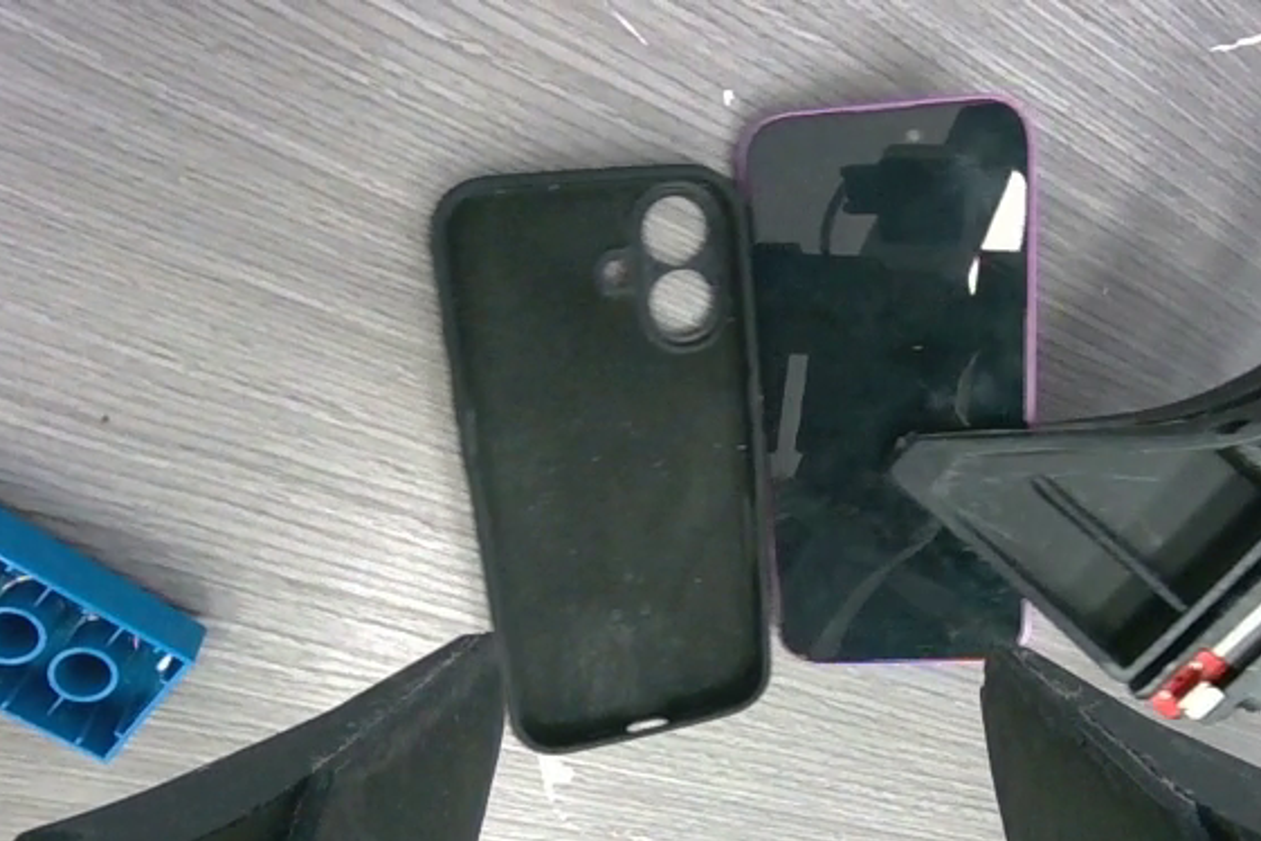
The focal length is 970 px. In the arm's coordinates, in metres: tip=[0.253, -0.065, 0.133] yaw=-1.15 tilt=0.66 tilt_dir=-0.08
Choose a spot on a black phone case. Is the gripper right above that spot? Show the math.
Black phone case: at (603, 450)
Going straight down, the gripper lands at: (589, 486)
Offset right in the image ≈ 0.004 m
Offset up in the image ≈ 0.009 m
Image right, in the arm's axes = (cos(yaw), sin(yaw)) = (cos(-1.15), sin(-1.15)) = (0.408, -0.913)
Image up, in the arm's axes = (-sin(yaw), cos(yaw)) = (0.913, 0.408)
Move = offset right · image right + offset up · image up = 0.004 · (0.408, -0.913) + 0.009 · (0.913, 0.408) = (0.010, 0.000) m
Goal = tip + move = (0.253, -0.065) + (0.010, 0.000) = (0.263, -0.065) m
Distance to move = √(0.010² + 0.000²) = 0.010 m
Lined up (within 0.02 m)? 0.010 < 0.02, so yes
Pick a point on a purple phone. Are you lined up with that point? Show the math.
Purple phone: at (895, 383)
Going straight down, the gripper lands at: (589, 486)
Offset right in the image ≈ 0.081 m
Offset up in the image ≈ 0.024 m
Image right, in the arm's axes = (cos(yaw), sin(yaw)) = (cos(-1.15), sin(-1.15)) = (0.408, -0.913)
Image up, in the arm's axes = (-sin(yaw), cos(yaw)) = (0.913, 0.408)
Move = offset right · image right + offset up · image up = 0.081 · (0.408, -0.913) + 0.024 · (0.913, 0.408) = (0.055, -0.064) m
Goal = tip + move = (0.253, -0.065) + (0.055, -0.064) = (0.308, -0.129) m
Distance to move = √(0.055² + (-0.064)²) = 0.084 m
Lined up (within 0.02 m)? 0.084 ≥ 0.02, so no
